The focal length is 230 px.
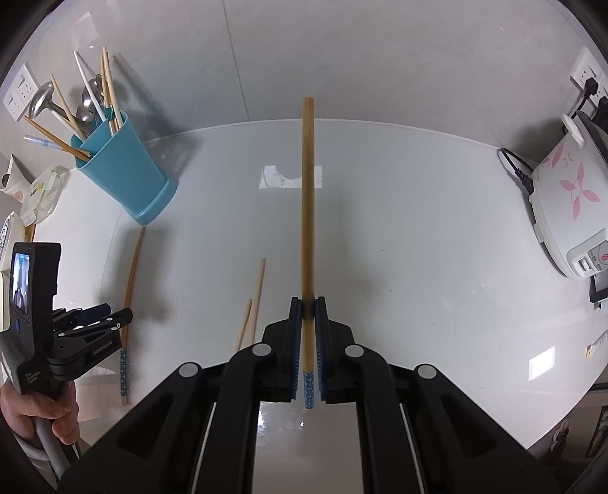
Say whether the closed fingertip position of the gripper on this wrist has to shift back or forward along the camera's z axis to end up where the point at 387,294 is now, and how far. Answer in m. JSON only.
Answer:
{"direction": "forward", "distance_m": 0.098}

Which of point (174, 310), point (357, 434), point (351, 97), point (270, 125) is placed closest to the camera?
point (357, 434)

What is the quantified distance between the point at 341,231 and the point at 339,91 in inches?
7.70

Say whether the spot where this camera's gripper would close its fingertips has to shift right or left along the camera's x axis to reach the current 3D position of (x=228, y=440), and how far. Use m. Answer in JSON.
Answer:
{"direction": "left", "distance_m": 0.021}

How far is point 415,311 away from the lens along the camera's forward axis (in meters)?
0.220

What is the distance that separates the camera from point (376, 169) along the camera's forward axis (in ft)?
0.930

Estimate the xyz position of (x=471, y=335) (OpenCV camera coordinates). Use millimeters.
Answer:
(184, 100, 206)

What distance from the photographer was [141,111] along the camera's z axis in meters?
0.256

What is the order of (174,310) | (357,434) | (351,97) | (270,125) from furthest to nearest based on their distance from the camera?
(270,125) → (351,97) → (174,310) → (357,434)

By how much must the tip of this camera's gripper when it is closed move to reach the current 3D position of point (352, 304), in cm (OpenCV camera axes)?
(4.1, 2.0, 9.5)

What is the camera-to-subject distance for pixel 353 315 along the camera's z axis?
220mm

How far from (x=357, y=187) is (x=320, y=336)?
21.7 centimetres

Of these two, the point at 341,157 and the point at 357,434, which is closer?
the point at 357,434

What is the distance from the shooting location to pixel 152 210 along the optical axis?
251 mm

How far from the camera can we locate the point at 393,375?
7.0 cm

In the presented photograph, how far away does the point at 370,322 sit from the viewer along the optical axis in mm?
218

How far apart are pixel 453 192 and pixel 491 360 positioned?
8.90 inches

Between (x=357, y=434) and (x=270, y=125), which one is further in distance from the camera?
(x=270, y=125)

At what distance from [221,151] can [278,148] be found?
85 millimetres

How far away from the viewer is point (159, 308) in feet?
0.725

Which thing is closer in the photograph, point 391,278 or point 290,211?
point 391,278

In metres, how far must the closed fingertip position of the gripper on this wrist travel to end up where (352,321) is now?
0.104

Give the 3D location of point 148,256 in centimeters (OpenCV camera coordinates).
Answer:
(-20.2, 1.1, 24.4)

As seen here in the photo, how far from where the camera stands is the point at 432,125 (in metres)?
0.306

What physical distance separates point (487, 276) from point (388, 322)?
5.89 inches

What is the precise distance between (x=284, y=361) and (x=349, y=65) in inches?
12.35

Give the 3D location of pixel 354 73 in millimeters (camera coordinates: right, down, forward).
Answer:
(58, -224, 239)
